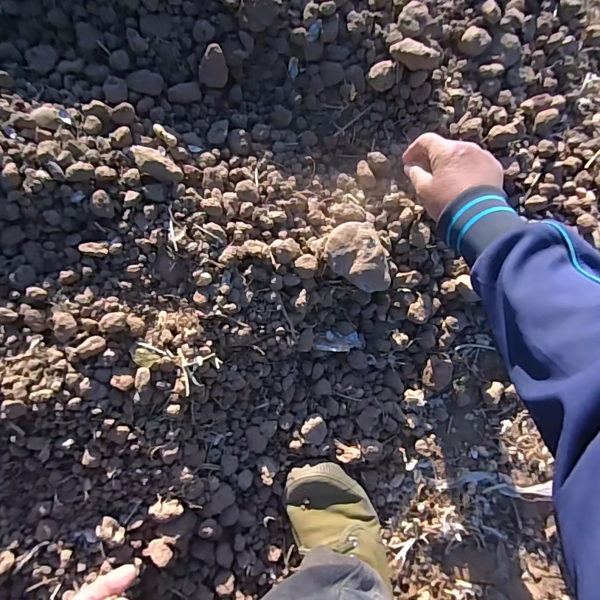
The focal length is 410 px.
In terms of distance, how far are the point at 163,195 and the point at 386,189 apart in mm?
245

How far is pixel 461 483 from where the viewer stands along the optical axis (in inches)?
20.08

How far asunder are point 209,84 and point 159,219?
0.16 meters

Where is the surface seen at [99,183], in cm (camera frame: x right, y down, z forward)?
(-19.0, -11.1, 39.0)

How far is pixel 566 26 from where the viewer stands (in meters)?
0.49

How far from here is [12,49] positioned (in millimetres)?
392

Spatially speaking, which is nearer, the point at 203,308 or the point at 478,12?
the point at 203,308

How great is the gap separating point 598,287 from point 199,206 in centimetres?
34.1

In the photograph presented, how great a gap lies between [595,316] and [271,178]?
1.035 ft

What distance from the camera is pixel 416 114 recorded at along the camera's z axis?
1.531ft

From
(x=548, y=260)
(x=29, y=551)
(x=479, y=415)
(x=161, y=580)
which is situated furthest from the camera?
(x=479, y=415)

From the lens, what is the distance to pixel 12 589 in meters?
0.39

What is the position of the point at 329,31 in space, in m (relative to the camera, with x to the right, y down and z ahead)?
(0.031, -0.283, 0.431)

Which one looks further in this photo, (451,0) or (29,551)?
(451,0)

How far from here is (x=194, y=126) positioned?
441 millimetres

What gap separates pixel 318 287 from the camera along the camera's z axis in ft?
1.49

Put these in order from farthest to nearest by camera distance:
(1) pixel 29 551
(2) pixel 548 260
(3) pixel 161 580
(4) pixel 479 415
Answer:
(4) pixel 479 415 → (3) pixel 161 580 → (1) pixel 29 551 → (2) pixel 548 260

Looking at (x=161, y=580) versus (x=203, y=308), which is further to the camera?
(x=161, y=580)

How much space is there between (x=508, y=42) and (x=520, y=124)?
9.2 centimetres

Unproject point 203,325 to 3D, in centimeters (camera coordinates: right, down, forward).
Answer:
(-9.6, 2.5, 40.9)

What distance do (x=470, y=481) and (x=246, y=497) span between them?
0.907ft

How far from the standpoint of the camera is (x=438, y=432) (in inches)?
20.12

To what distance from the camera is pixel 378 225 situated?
46.7cm
